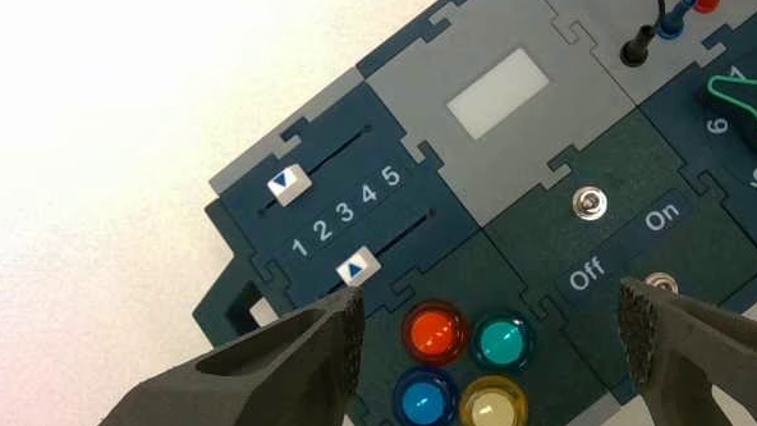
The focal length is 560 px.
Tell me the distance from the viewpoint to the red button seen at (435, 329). about 26.6 centimeters
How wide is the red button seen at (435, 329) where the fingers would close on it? about 3.0 centimeters
